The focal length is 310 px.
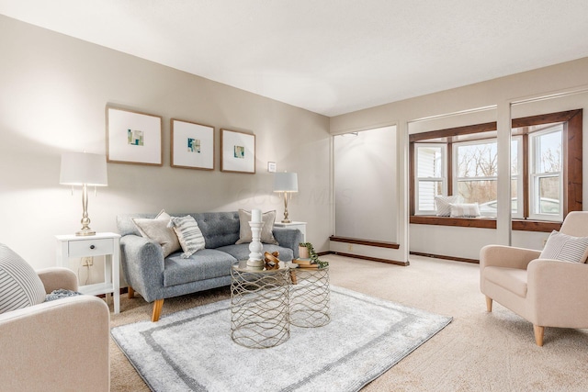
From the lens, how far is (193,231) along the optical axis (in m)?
3.08

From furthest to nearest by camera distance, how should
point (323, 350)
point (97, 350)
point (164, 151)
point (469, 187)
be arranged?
1. point (469, 187)
2. point (164, 151)
3. point (323, 350)
4. point (97, 350)

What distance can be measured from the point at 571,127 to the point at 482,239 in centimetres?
193

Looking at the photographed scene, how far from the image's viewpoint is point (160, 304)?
8.34ft

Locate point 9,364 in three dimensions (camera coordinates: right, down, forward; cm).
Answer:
(-93, 55, 102)

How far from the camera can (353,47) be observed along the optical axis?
3.15 m

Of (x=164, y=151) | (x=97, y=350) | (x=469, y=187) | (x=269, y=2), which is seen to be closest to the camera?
(x=97, y=350)

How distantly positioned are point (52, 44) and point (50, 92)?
0.44 metres

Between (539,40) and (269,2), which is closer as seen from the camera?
(269,2)

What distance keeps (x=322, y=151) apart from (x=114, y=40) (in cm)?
347

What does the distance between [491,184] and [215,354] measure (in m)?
5.41

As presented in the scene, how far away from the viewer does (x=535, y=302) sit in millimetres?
2104

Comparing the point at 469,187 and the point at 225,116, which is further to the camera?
the point at 469,187

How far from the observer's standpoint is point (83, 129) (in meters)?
3.01

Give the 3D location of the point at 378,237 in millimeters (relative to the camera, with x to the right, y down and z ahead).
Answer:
(1516, 746, 5602)

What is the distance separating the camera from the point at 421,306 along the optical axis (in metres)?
2.94

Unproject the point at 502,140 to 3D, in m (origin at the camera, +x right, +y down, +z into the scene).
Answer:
(2.61, -0.70, 3.89)

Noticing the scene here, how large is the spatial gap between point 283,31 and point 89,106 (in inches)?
79.3

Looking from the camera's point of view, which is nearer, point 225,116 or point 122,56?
point 122,56

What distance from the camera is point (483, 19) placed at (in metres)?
2.66

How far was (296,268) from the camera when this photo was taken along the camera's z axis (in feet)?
8.25

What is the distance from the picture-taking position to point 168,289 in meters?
2.57

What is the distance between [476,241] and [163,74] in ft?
16.7
